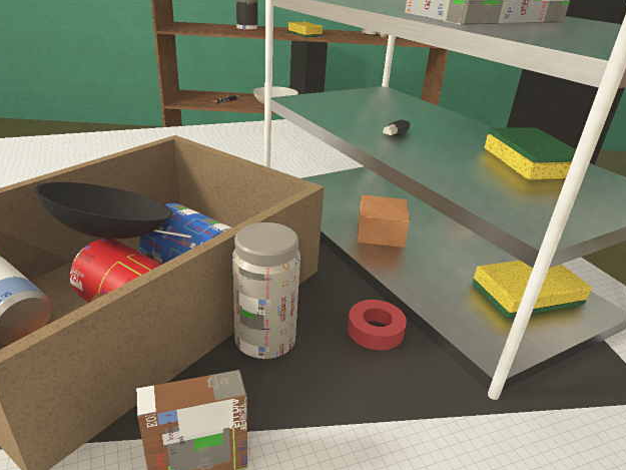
Taking the jar seen at (265, 289) as the reference, the surface at (74, 163) is farther away by 44.8 cm.
The box seen at (383, 220) is at a depth of 65.2 cm.
From the viewpoint, the surface at (276, 219) is farther than the surface at (130, 384) by approximately 10.2 cm.
The photo places the surface at (269, 310) at a depth of 45.4 cm.
The distance from the jar seen at (265, 289) to the box seen at (383, 220) is 26.0 cm.
